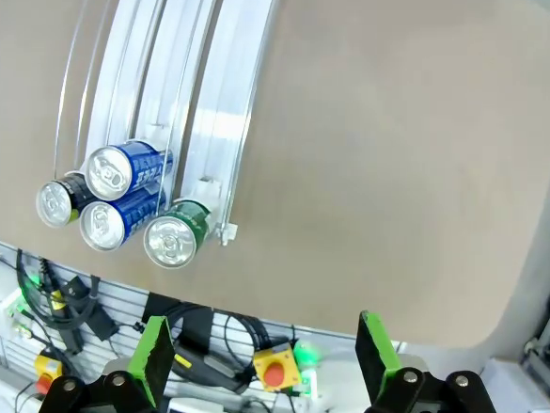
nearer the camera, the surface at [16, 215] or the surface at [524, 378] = surface at [16, 215]
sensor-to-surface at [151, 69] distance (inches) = 15.8
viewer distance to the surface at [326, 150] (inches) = 16.8
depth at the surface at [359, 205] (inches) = 17.4
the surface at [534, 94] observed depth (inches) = 15.8
